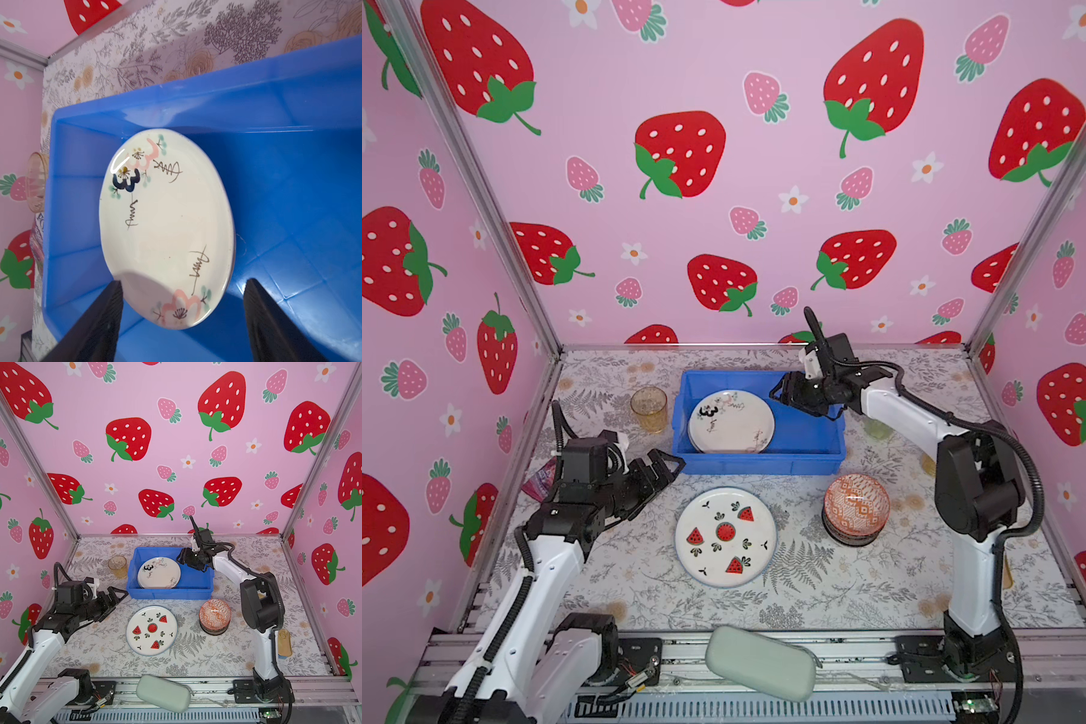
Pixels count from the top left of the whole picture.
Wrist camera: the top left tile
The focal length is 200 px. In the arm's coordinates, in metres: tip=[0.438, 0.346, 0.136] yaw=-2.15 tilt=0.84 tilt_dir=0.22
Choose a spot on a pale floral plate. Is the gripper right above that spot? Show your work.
Pale floral plate: pixel (167, 225)
Going straight down, the gripper lands at: (260, 243)
Error right in the picture ~ -0.095 m
Error up in the picture ~ 0.010 m
Picture right, in the arm's axes = (cos(yaw), sin(yaw)) = (cos(-2.15), sin(-2.15)) = (-0.547, -0.837)
Picture up, in the arm's axes = (-sin(yaw), cos(yaw)) = (0.837, -0.547)
Move = error right * picture right + error up * picture up = -0.095 * (-0.547, -0.837) + 0.010 * (0.837, -0.547) = (0.060, 0.074) m
New position = tip + move = (0.438, 0.346) + (0.060, 0.074) = (0.498, 0.420) m
Length of the move = sqrt(0.060**2 + 0.074**2) = 0.095 m
Lined up (within 0.02 m)? 0.095 >= 0.02, so no
